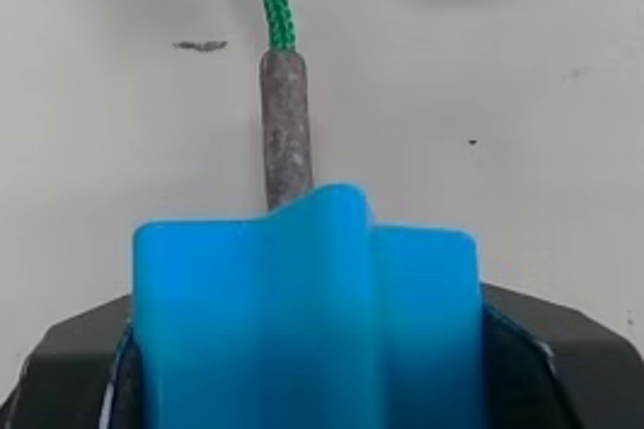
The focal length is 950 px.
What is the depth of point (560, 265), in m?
0.107
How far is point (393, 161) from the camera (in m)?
0.110
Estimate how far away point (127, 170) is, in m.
0.109
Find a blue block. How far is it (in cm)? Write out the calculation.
Position in the image: (303, 335)
Opposite edges: (146, 380), (480, 360)
Apparent span = √((480 − 146)² + (380 − 360)²) = 335 px
True span ≈ 2.9 cm
Depth = focal length × true span / apparent span = 950 × 2.9 / 335 = 8.2 cm
